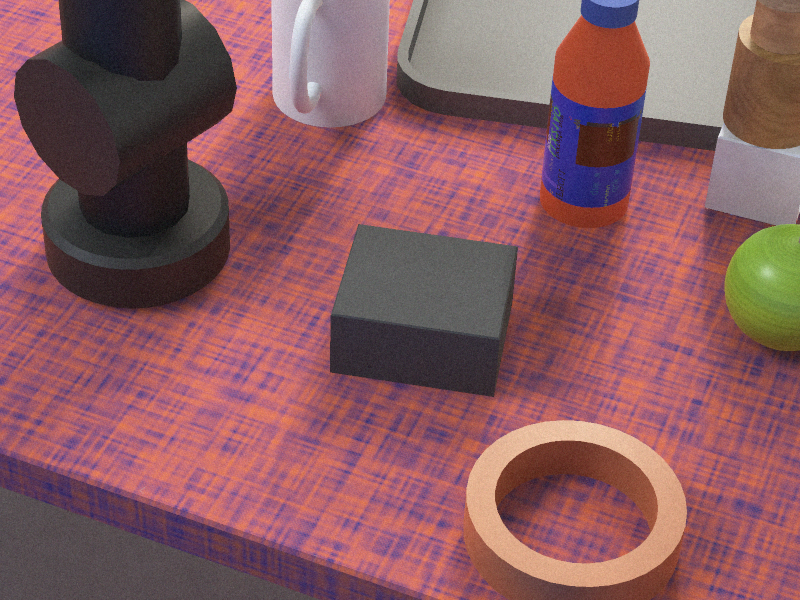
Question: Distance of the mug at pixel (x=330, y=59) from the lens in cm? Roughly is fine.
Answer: 107

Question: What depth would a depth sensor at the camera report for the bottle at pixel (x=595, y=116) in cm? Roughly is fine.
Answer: 99

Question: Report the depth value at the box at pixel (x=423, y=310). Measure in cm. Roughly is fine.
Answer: 92

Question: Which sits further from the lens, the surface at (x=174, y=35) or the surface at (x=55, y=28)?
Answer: surface at (x=55, y=28)

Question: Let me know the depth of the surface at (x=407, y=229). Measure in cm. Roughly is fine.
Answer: 103

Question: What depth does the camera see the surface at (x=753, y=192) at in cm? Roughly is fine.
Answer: 104

